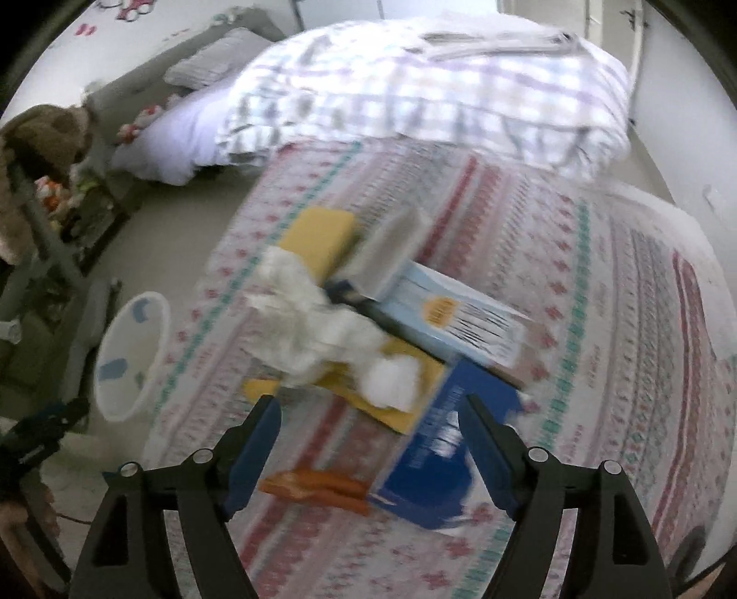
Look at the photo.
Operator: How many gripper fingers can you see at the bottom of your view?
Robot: Two.
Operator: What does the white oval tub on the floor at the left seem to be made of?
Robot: It seems to be made of plastic.
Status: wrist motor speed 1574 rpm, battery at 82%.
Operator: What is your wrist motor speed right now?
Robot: My wrist motor speed is 1574 rpm.
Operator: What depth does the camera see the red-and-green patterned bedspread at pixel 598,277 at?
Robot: The red-and-green patterned bedspread at pixel 598,277 sits about 8.3in away.
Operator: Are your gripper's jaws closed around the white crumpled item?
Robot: No, they aren't.
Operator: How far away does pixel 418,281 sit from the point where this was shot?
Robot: Approximately 7.8in.
